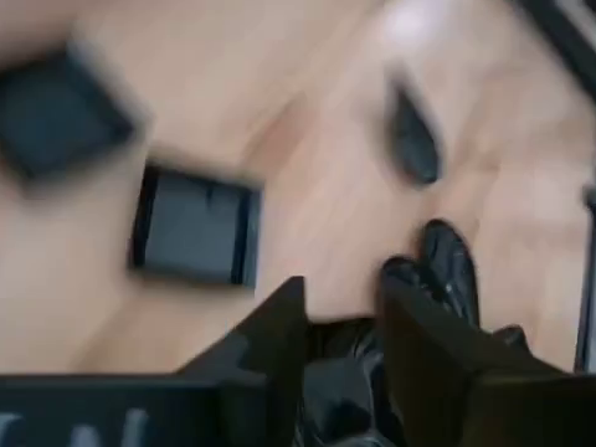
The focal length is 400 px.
depth of the rounded plate located at column 334, row 380: 216 millimeters.
the spot at column 83, row 118 depth from viewpoint: 199 millimeters.
straight-line distance the rounded plate located at column 334, row 380 to the spot at column 162, row 54: 211 millimeters.
